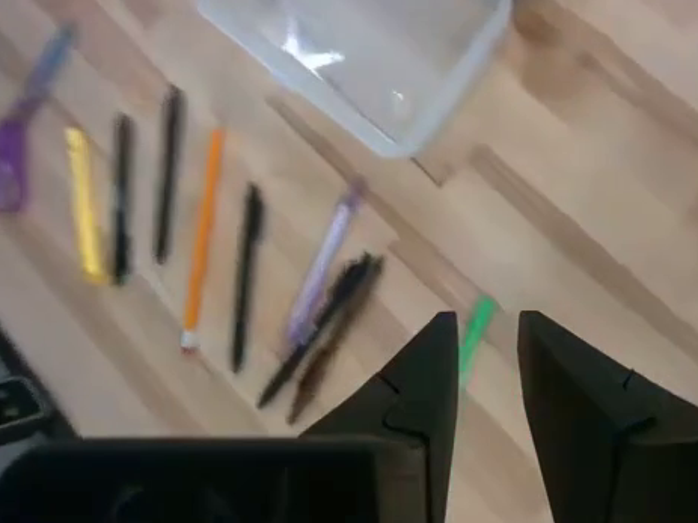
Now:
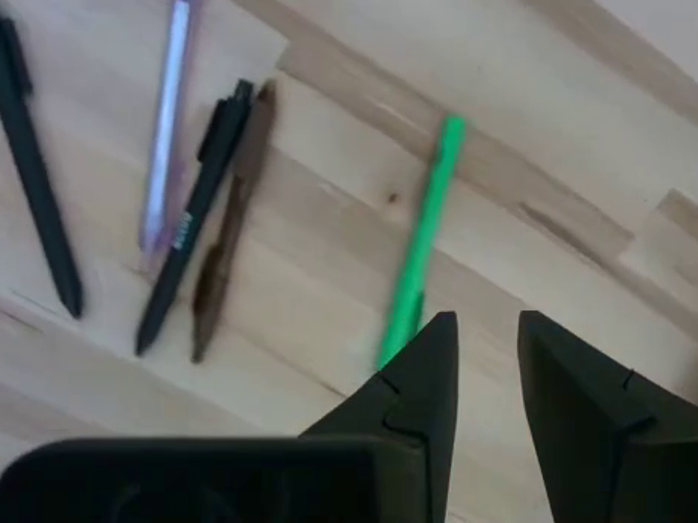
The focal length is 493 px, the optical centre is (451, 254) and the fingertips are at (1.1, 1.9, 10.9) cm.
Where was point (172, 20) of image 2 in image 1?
[336, 214]
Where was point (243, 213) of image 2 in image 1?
[345, 333]
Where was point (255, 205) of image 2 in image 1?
[353, 330]
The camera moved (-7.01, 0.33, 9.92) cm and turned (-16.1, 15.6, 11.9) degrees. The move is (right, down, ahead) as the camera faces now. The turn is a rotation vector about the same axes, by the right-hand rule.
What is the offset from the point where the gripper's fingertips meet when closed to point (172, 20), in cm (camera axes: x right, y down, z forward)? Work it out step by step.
Same point in image 1: (336, 214)
Lens distortion: small
Without the rotation = (336, 214) rotated by (16.1, -15.6, -11.9) degrees = (145, 100)
Disparity in y = 100 − 20 = 80 px
Pixels from centre = 100 − 254 = -154 px
Depth = (focal length × move down − pixels from centre × move ahead) / disparity = (493 × 0.33 − (-154) × 9.92) / 80 = (162.69 − (-1527.68)) / 80 = 1690.37 / 80 = 21.1 cm
Right of the camera ≈ -12.1 cm
Down from the camera ≈ -10.2 cm
Offset = (right, down, depth) − fingertips = (-12.1, -10.2, 21.1) − (1.1, 1.9, 10.9) = (-13.2, -12.1, 10.2) cm
Would closing now pinch that exact spot? no
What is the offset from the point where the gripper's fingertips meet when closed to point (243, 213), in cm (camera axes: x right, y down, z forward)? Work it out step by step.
Same point in image 1: (345, 333)
Lens distortion: small
Without the rotation = (345, 333) rotated by (16.1, -15.6, -11.9) degrees = (201, 231)
Disparity in x = 201 − 243 = -42 px
Pixels from centre = 201 − 451 = -250 px
Depth = (focal length × move right − pixels from centre × move ahead) / disparity = (493 × (-7.01) − (-250) × 9.92) / (-42) = (-3455.93 − (-2480)) / (-42) = -975.93 / (-42) = 23.2 cm
Right of the camera = (x − centre x) × depth / focal length = (243 − 451) × 23.2 / 493 = -9.8 cm
Down from the camera = (y − centre y) × depth / focal length = (213 − 254) × 23.2 / 493 = -1.9 cm
Offset = (right, down, depth) − fingertips = (-9.8, -1.9, 23.2) − (1.1, 1.9, 10.9) = (-10.9, -3.8, 12.3) cm
Would closing now pinch that exact spot? no
